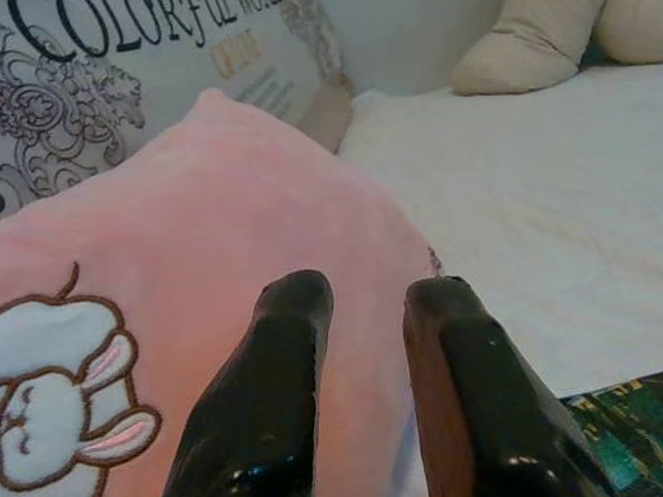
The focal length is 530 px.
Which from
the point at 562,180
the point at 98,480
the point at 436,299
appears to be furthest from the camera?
the point at 562,180

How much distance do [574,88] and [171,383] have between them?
0.959m

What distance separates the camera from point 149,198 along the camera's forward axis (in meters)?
0.255

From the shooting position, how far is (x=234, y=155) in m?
0.318

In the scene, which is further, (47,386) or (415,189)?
(415,189)

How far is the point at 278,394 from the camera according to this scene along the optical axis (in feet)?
0.209

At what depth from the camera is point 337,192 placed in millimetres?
351

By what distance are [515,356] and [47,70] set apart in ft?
1.295

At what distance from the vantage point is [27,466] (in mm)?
163

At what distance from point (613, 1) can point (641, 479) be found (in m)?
0.984

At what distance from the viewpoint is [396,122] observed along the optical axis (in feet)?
3.266

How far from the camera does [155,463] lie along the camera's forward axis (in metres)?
0.180

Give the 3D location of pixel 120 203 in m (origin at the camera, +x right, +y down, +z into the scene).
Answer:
(-0.099, -0.021, 0.245)

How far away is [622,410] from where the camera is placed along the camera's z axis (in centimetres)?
31.1

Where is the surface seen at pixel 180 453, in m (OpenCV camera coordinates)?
(-0.018, 0.025, 0.063)

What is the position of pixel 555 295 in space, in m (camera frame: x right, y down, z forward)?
(0.188, 0.040, 0.443)

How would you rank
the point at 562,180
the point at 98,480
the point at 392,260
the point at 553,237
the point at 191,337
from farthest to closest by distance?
the point at 562,180 → the point at 553,237 → the point at 392,260 → the point at 191,337 → the point at 98,480

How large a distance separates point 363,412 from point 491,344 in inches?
7.58

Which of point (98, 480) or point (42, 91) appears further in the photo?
point (42, 91)

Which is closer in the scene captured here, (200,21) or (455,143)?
(200,21)

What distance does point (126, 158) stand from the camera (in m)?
0.422

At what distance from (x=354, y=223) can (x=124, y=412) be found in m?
0.191

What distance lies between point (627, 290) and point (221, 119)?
34.9 cm
